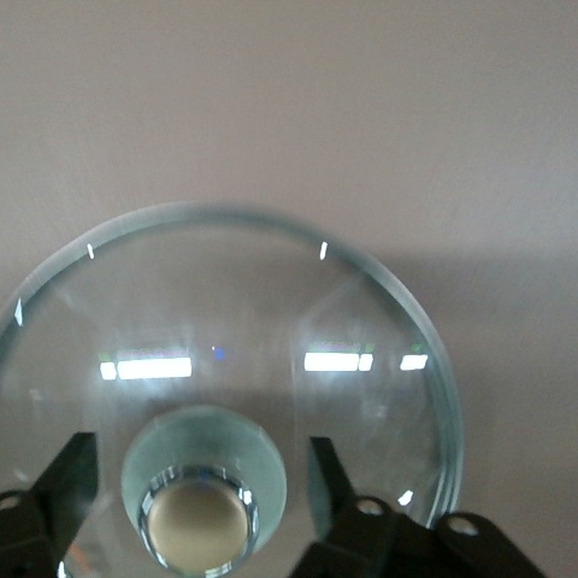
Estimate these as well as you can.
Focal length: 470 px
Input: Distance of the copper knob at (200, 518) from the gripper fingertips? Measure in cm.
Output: 1.6 centimetres
